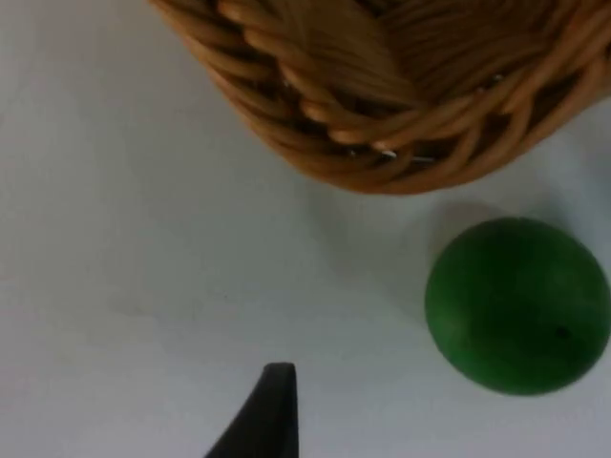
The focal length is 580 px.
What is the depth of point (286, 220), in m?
0.162
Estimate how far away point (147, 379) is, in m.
0.167
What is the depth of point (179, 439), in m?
0.169
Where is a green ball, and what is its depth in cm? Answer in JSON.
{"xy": [518, 304], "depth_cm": 13.4}
